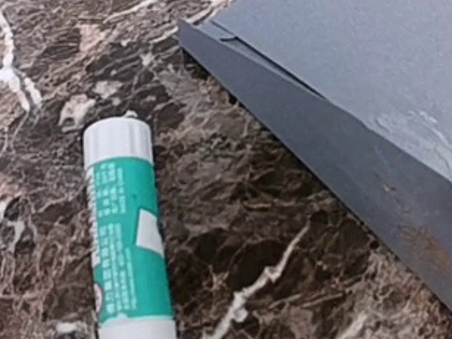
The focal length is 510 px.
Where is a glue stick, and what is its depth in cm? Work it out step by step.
Pixel: (130, 279)
Edge pixels: (93, 262), (162, 253)
Size in the image = √((162 − 93)² + (262 − 253)²) = 70 px
Physical size ≈ 2.1 cm
Distance = focal length × physical size ÷ size in the image = 510 × 2.1 ÷ 70 = 15.3 cm
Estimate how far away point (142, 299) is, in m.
0.140
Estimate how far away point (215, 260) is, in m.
0.167
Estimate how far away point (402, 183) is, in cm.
16.4
